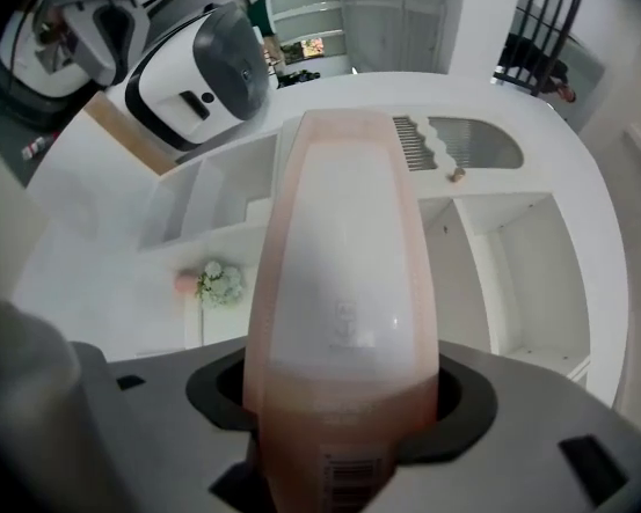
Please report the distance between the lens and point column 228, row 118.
about 649 mm
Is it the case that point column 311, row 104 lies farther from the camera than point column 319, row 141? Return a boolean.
true
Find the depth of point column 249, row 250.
about 404 mm
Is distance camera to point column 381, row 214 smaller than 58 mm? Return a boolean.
false
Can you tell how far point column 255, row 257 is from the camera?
about 450 mm
